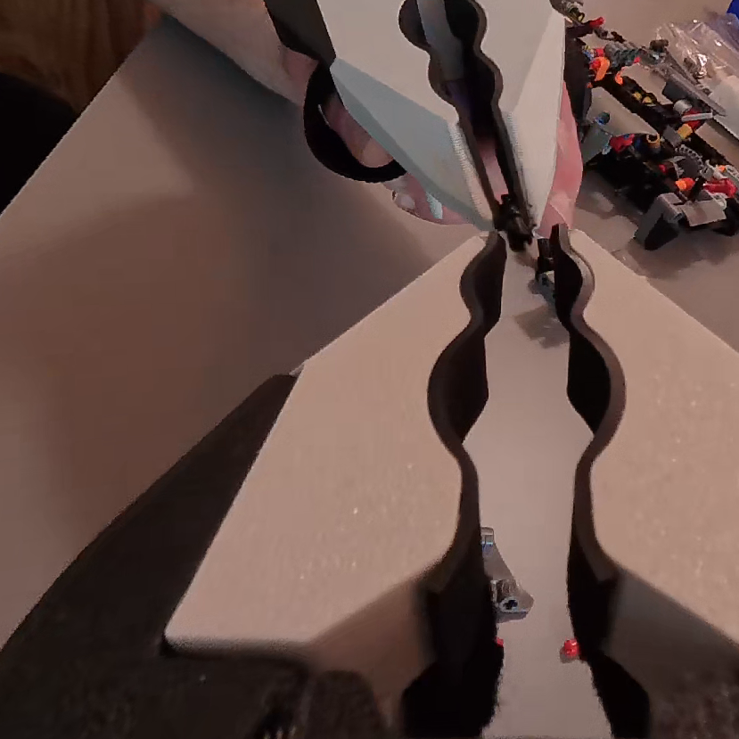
Q: What is the direct line distance between the surface at (x=307, y=293) and the half-built model at (x=674, y=183)? Use millimeters. Don't use digits.
A: two hundred twenty-four millimetres
Q: Depth to the half-built model at (x=674, y=183), please. Use millimeters. Don't use digits.
A: three hundred seventy-nine millimetres
Q: I want to know how far the surface at (x=276, y=561) is from the camera. Use millimeters. Don't use digits.
A: seventy-six millimetres
Q: Out of the surface at (x=307, y=293) and the surface at (x=62, y=514), which one is the farther away?
A: the surface at (x=307, y=293)
Q: Please determine how far apart the surface at (x=276, y=561) and the surface at (x=277, y=191) are. Use millimeters. Don't use digits.
A: two hundred eighty-six millimetres
Q: Please tell me the depth of the surface at (x=277, y=191) as seen from the camera. Use millimeters. Don't use digits.
A: three hundred forty-one millimetres
